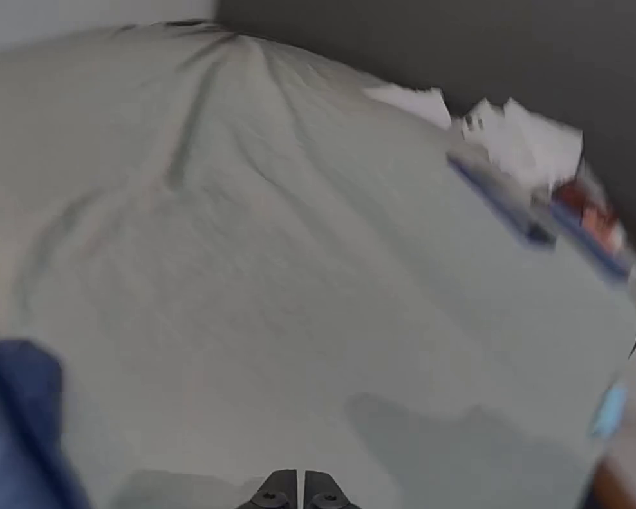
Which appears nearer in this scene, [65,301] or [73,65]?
[65,301]

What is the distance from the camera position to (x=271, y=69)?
57.4 centimetres

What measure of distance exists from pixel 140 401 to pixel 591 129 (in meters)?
0.701

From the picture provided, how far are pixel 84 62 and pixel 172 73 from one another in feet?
0.534

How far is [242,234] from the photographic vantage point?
0.707 ft

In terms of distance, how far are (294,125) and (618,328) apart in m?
0.399

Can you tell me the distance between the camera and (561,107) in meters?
0.521

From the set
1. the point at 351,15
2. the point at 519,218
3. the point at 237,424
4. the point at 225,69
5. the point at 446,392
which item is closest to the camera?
the point at 237,424

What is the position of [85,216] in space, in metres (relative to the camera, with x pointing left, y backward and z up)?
(0.136, -0.189, 0.027)

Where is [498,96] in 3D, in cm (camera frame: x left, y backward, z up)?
(-33.3, -60.1, 30.3)

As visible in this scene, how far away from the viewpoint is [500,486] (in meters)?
0.141

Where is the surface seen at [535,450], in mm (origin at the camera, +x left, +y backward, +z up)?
(-125, -163, -105)

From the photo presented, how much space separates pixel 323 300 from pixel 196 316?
0.068m

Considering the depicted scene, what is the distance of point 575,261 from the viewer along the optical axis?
36.7 centimetres

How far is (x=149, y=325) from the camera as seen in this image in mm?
149

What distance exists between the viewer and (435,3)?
2.042 feet

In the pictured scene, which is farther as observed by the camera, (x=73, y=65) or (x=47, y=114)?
(x=73, y=65)

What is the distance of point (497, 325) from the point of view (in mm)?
231

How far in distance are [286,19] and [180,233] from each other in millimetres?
987

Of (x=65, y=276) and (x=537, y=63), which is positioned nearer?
(x=65, y=276)

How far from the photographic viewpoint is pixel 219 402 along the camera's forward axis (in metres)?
0.134

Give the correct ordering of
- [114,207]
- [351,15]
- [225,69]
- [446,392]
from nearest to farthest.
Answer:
1. [446,392]
2. [114,207]
3. [225,69]
4. [351,15]

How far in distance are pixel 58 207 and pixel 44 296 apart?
7.4 cm
